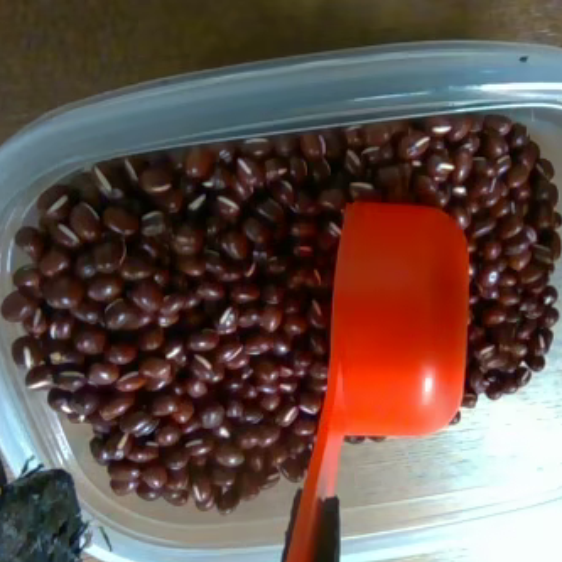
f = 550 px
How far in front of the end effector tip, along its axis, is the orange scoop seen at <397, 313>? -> 36 mm
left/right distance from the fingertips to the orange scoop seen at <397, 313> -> 10 mm to the right
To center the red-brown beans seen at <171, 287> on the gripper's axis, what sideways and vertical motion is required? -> 41 mm to the left; 22 mm up
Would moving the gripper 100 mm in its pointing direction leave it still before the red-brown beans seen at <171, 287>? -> no
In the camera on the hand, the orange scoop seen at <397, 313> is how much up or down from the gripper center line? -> 19 mm up
